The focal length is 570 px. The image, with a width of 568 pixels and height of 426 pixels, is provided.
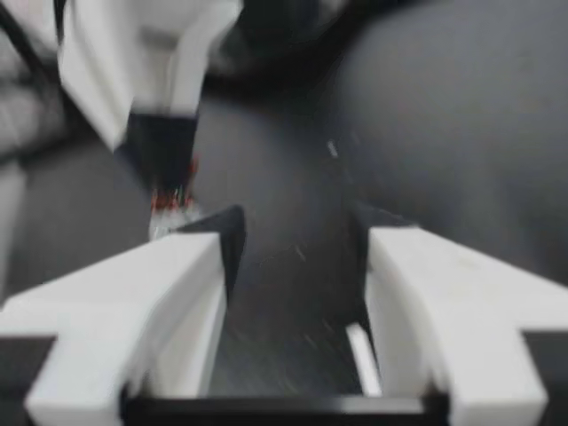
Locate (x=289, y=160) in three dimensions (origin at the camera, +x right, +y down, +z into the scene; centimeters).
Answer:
(0.7, -5.2, 47.8)

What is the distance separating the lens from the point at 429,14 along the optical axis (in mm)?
534

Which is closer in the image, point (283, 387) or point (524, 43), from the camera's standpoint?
point (283, 387)

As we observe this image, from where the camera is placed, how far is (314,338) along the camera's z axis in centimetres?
36.2

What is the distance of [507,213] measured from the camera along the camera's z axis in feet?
1.221

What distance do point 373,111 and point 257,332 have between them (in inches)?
8.43

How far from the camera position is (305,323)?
37.1cm

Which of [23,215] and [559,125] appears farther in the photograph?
[23,215]

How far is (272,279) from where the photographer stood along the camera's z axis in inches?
15.86

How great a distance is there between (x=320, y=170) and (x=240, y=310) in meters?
0.134

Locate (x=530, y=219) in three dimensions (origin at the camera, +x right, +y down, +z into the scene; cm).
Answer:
(16.0, -0.1, 36.4)

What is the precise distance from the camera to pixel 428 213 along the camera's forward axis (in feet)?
1.290

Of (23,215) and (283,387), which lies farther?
(23,215)

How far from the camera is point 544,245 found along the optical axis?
0.350 m

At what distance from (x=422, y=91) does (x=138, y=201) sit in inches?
10.41

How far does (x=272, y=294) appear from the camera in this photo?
395 millimetres

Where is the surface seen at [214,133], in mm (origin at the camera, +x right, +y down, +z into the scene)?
(-64, -84, 539)

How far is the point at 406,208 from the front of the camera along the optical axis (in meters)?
0.402

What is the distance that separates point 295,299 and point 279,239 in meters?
0.059

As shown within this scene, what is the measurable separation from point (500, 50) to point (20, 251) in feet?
1.536

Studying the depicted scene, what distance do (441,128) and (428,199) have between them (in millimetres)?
70
